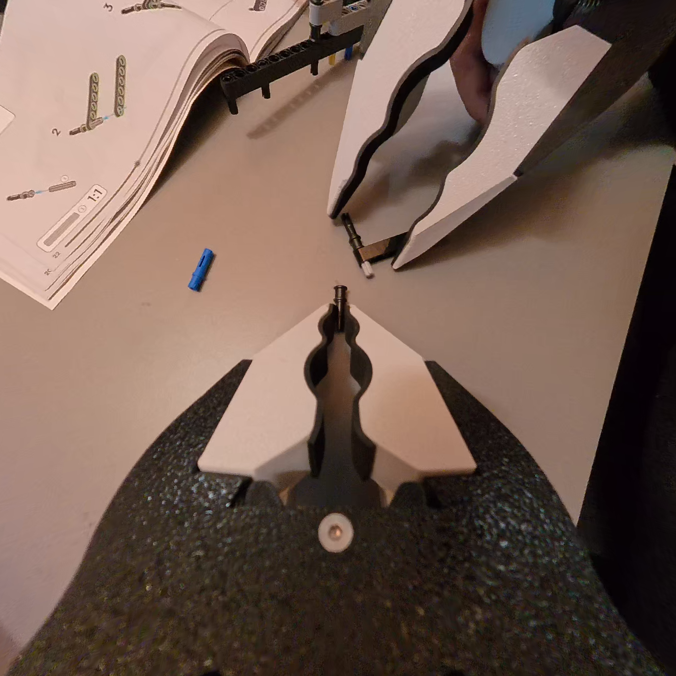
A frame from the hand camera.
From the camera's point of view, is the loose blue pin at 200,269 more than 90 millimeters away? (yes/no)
yes
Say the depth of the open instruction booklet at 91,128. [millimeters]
166 millimeters
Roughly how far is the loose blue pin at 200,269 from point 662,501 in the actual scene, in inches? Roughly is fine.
10 inches
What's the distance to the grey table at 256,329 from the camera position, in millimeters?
151 millimeters
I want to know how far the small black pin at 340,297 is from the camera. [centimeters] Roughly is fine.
15 centimeters
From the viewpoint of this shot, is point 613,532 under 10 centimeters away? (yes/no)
no
